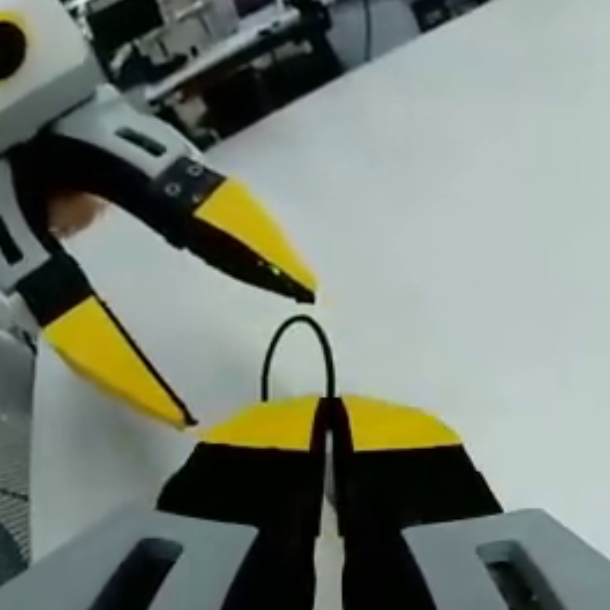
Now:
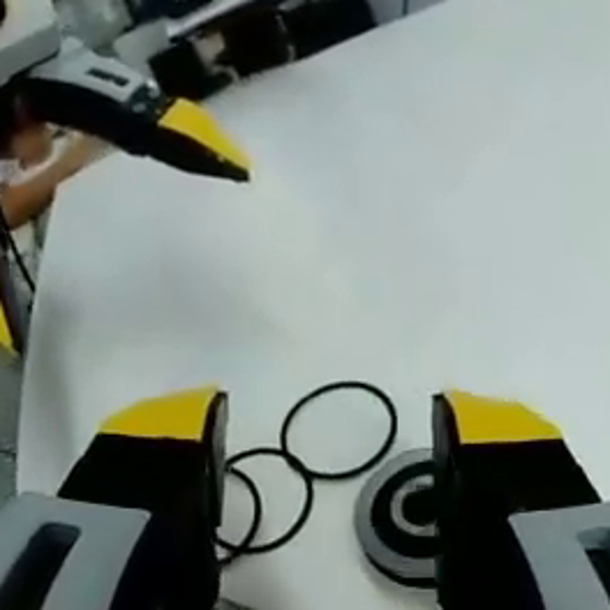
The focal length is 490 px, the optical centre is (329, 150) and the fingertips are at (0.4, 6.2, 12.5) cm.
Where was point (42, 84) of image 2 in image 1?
[71, 144]
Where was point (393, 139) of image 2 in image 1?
[362, 172]
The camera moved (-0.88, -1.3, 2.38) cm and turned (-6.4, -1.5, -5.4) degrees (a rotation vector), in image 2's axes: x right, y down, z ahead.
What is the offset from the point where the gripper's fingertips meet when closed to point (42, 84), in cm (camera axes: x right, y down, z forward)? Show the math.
Match in image 1: (71, 144)
Lens distortion: too large to triangulate
Depth by eye ≈ 21.3 cm
Right of the camera ≈ -14.3 cm
Down from the camera ≈ -3.3 cm
Offset = (right, down, depth) - fingertips = (-14.3, -3.3, 21.3) - (0.4, 6.2, 12.5) = (-14.7, -9.5, 8.8) cm
Between the fingers? no
